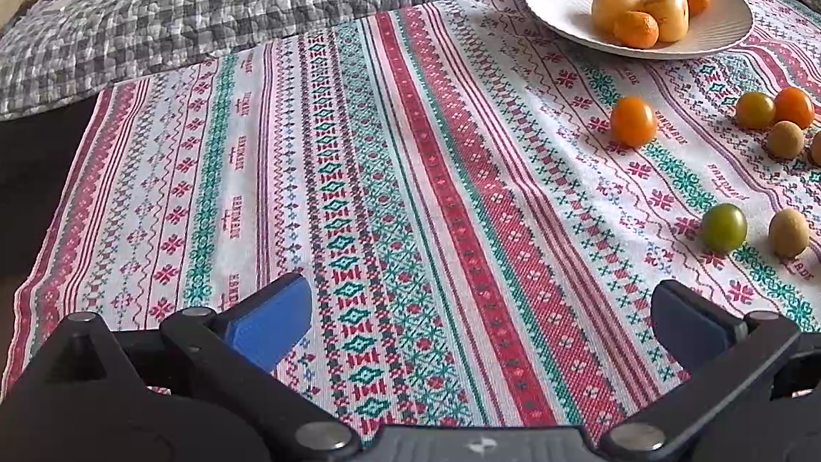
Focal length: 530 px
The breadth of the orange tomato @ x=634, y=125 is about 3 centimeters.
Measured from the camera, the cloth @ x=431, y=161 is 36 centimeters away.
